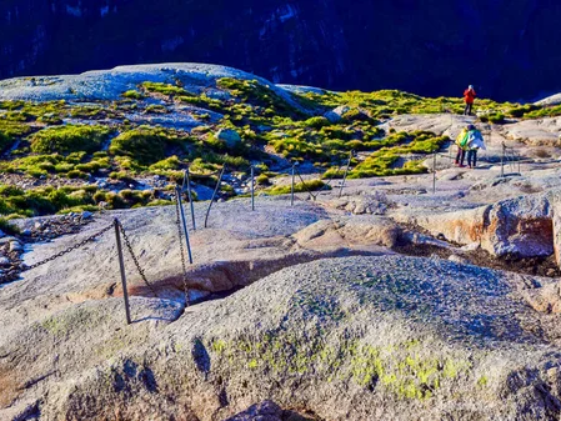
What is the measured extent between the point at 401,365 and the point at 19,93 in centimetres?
5570

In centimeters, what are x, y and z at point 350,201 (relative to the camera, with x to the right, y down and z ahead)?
(219, -27, 2307)

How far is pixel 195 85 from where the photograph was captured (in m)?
68.0

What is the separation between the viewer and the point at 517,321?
877 centimetres

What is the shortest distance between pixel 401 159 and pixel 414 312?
117 ft

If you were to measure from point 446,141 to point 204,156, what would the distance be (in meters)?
16.5

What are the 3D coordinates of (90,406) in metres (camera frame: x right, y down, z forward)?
(-2.30, 2.37, 8.84)

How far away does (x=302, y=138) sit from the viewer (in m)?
52.3

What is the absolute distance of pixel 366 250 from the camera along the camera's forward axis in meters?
15.6

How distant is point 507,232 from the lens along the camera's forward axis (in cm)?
1596

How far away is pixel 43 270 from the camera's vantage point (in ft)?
56.7

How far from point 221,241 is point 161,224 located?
349cm

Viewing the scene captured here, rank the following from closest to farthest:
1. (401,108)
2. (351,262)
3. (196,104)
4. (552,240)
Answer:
(351,262) → (552,240) → (196,104) → (401,108)

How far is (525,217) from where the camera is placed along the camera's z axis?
15869 mm

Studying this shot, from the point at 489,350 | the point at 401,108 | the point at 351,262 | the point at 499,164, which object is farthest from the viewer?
the point at 401,108

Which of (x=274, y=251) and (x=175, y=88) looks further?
(x=175, y=88)

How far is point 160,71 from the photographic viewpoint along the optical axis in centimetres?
6945

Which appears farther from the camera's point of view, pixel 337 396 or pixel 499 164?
pixel 499 164

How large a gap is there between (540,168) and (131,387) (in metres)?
28.2

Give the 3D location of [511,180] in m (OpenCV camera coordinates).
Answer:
(7.95, -1.03, 25.38)

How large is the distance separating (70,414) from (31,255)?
36.0 ft

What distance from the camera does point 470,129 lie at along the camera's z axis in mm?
34241

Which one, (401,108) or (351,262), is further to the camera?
(401,108)
